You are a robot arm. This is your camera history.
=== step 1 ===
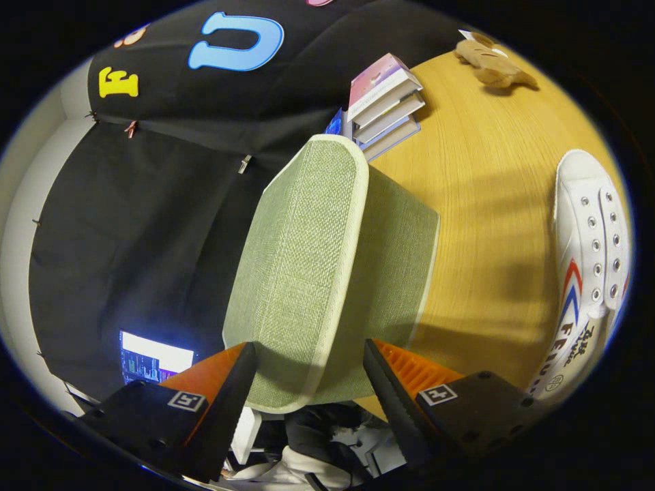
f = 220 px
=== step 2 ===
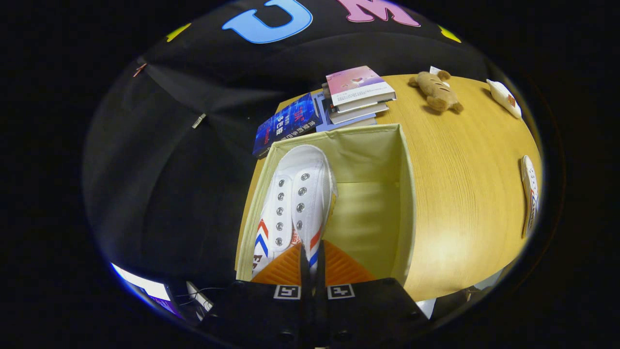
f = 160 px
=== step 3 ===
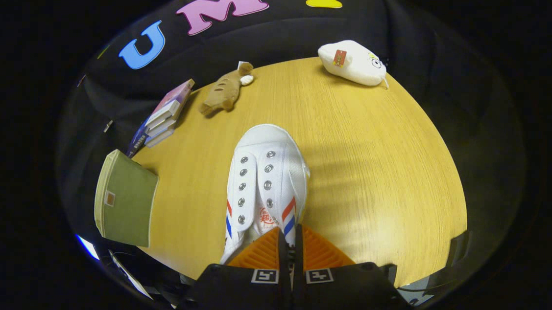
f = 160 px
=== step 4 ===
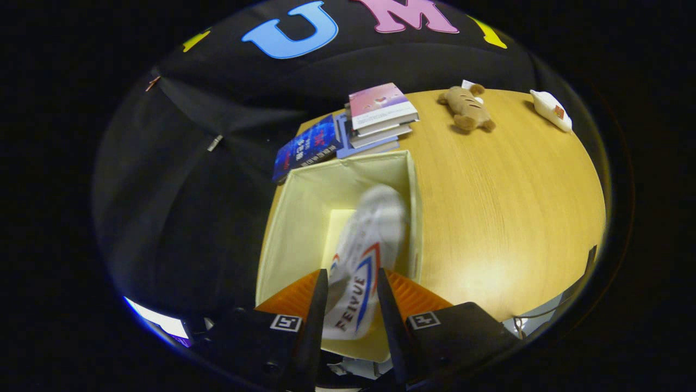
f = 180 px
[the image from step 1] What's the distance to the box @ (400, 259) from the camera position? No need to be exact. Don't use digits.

Twenty-two centimetres

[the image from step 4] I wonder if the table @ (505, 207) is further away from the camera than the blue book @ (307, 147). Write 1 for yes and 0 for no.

0

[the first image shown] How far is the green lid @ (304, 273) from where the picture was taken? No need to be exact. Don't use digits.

Fourteen centimetres

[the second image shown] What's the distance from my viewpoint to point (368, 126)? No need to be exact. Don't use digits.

Eighteen centimetres

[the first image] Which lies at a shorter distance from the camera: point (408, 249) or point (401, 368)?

Point (401, 368)

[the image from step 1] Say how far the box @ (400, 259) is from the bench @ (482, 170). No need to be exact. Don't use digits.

Seventeen centimetres

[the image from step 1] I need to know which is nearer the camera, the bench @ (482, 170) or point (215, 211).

The bench @ (482, 170)

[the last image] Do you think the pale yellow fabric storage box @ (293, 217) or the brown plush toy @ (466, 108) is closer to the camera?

The pale yellow fabric storage box

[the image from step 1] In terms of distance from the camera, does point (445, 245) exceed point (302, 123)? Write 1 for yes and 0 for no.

0

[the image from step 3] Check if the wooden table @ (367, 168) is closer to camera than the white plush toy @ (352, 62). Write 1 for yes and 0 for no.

1

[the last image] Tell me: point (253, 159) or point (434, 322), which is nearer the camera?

Point (434, 322)

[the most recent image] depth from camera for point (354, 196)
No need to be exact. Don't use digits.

Thirty-four centimetres

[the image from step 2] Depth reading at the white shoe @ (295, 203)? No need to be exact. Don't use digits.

Fifteen centimetres

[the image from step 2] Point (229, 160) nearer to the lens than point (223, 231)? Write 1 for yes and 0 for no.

0

